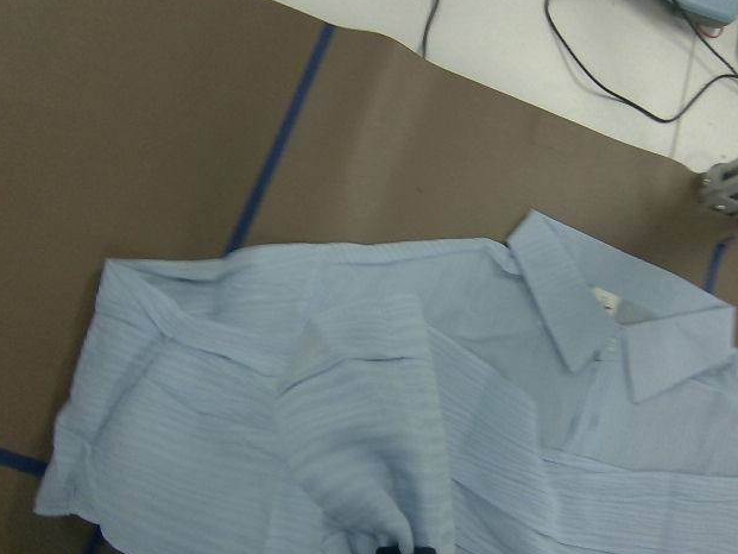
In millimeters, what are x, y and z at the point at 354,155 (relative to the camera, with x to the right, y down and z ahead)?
(-11, -96, 436)

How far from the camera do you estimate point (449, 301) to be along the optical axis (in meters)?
0.412

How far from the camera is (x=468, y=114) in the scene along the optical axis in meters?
0.457

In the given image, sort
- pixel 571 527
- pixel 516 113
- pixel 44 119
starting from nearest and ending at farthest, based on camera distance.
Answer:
pixel 571 527, pixel 44 119, pixel 516 113

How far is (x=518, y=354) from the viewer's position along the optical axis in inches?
16.05

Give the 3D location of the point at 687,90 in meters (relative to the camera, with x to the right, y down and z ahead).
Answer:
(0.307, -0.179, 0.534)

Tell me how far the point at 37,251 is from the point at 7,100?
12.4 centimetres

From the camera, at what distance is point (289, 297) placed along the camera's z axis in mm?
391

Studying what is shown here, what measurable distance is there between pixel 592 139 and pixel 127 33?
0.388 metres

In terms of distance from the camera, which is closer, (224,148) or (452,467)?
(452,467)

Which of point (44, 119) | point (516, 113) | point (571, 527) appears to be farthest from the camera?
point (516, 113)

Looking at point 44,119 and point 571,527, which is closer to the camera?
point 571,527

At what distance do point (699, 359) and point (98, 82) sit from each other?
508 mm

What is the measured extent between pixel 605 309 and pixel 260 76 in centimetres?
32.7

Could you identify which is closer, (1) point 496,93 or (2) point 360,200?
(2) point 360,200

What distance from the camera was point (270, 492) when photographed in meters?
0.351

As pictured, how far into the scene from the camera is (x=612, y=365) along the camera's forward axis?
41.4cm

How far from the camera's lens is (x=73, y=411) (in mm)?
357

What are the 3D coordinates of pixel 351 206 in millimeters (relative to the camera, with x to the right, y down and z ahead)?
(-14, -54, 424)

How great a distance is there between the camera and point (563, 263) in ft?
1.415

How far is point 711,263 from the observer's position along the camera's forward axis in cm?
44.6

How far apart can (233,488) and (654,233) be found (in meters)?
0.372

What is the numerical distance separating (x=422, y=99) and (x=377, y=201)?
3.90 inches
